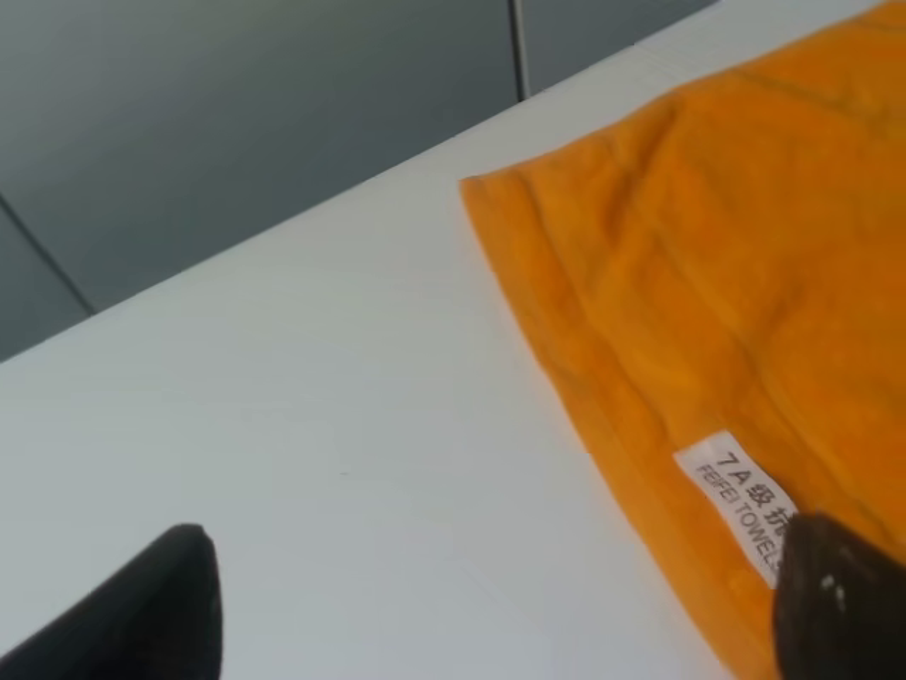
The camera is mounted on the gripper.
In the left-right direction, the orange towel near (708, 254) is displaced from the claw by 5 inches right.
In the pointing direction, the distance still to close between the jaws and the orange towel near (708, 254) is 13 inches.
